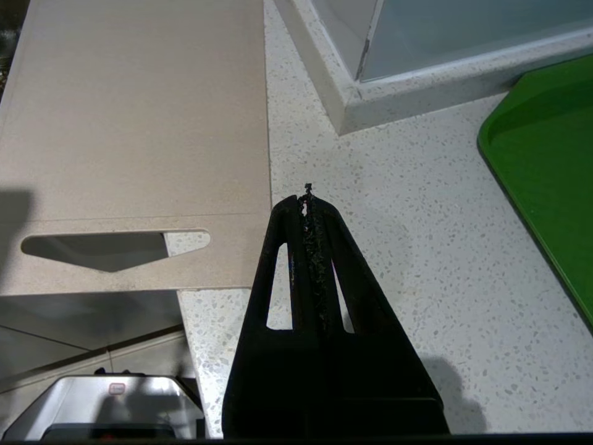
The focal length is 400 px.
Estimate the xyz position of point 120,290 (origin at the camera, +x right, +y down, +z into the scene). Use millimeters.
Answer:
(-132, 51, 288)

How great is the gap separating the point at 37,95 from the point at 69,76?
3.5 cm

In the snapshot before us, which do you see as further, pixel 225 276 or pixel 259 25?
pixel 259 25

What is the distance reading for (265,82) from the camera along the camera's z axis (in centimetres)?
38.2

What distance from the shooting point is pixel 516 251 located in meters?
0.318

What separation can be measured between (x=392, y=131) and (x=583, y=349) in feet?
0.714

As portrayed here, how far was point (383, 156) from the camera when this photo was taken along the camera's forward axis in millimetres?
353

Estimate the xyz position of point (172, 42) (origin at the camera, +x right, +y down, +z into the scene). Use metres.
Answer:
(-0.128, -0.184, 0.397)

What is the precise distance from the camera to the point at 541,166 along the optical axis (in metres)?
0.348

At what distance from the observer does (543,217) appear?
0.326 m

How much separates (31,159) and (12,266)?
0.322 feet

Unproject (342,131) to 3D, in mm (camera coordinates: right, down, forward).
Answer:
(40, -81, 358)

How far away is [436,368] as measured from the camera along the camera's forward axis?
276 millimetres

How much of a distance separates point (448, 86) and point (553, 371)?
233mm

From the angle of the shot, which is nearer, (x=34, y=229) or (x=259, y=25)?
(x=34, y=229)

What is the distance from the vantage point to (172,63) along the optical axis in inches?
15.20

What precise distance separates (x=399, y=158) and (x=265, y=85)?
144 mm

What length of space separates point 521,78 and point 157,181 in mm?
328

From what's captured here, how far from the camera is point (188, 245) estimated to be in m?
0.311

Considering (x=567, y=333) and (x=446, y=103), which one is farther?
(x=446, y=103)

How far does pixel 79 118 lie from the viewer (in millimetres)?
352
